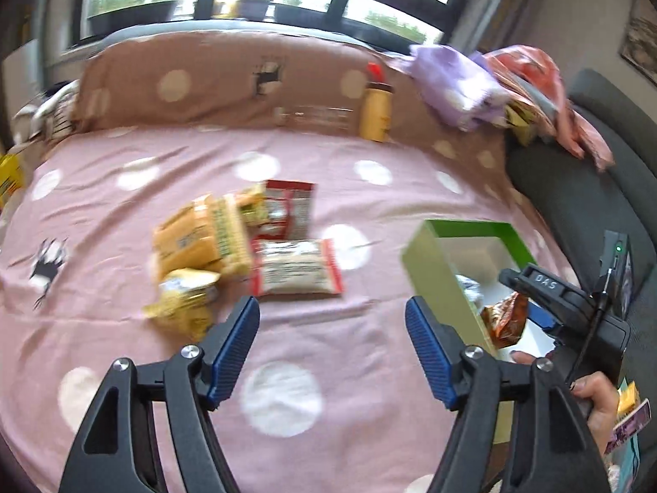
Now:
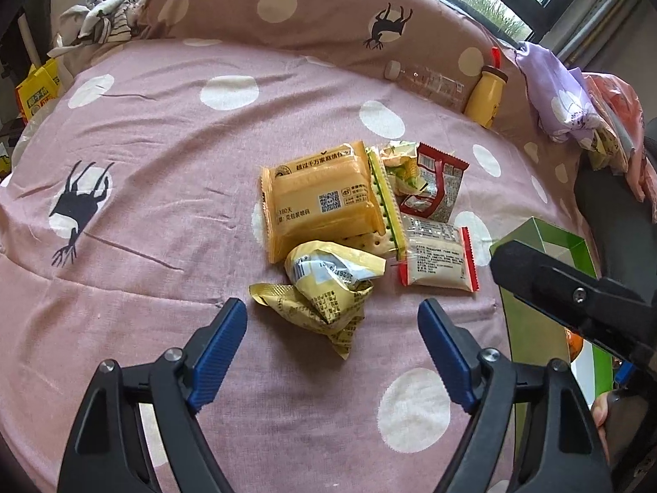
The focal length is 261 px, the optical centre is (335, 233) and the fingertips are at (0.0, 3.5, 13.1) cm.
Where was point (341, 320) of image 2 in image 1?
[180, 322]
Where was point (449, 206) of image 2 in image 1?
[303, 224]
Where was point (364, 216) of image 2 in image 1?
[204, 248]
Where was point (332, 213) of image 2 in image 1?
[185, 250]
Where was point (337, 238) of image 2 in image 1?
[196, 266]
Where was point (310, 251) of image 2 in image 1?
[168, 278]
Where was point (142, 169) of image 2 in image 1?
[82, 241]
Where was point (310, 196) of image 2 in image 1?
[174, 241]
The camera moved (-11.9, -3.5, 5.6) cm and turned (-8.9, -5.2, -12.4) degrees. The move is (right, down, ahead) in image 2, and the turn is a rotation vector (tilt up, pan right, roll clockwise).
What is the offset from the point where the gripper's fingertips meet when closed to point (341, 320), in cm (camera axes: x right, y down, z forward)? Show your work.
Match in image 1: (180, 322)
Lens distortion: too large to triangulate
Estimated depth ≈ 13.1 cm
Right of the camera = (x − centre x) × depth / focal length = (341 − 335) × 13.1 / 261 = 0.3 cm
Down from the camera = (y − centre y) × depth / focal length = (320 − 233) × 13.1 / 261 = 4.4 cm
From the fingertips = (right, down, depth) − fingertips = (0.3, 4.4, 13.1) − (0.0, 3.5, 13.1) = (0.3, 0.9, 0.0) cm
If I closed now, would that point be between the fingertips? maybe
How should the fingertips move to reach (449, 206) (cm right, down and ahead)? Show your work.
Match in image 1: (303, 224)
Lens distortion: too large to triangulate
Estimated depth ≈ 24.7 cm
Right of the camera ≈ 11.7 cm
Down from the camera ≈ -2.8 cm
From the fingertips = (right, down, depth) − fingertips = (11.7, -2.8, 24.7) − (0.0, 3.5, 13.1) = (11.7, -6.3, 11.6) cm
If I closed now, would that point be between the fingertips? no
